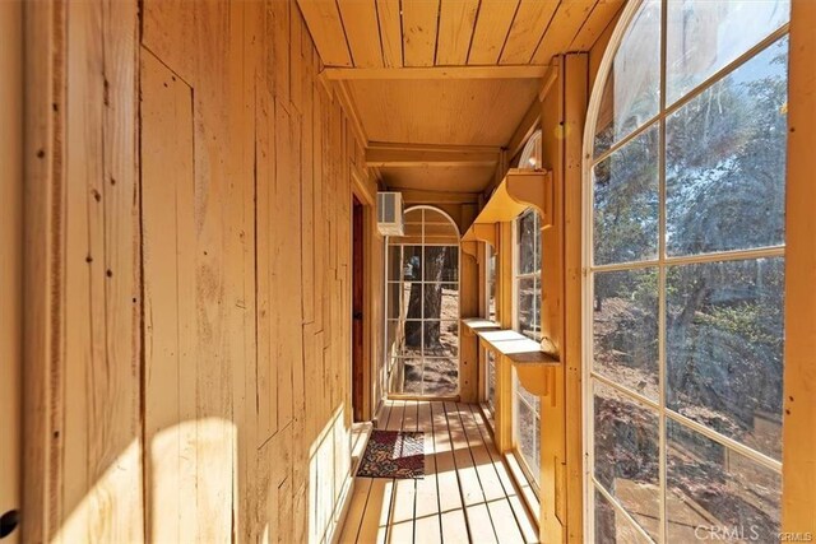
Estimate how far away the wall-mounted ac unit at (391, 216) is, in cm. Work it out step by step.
Endpoints: (389, 191), (390, 236)
Physical span ≈ 38.2 cm
Apparent span = √((390 - 389)² + (236 - 191)²) = 45 px
Focal length ≈ 350 px
Distance = focal length · physical span / apparent span = 350 · 38.2 / 45 = 297.1 cm
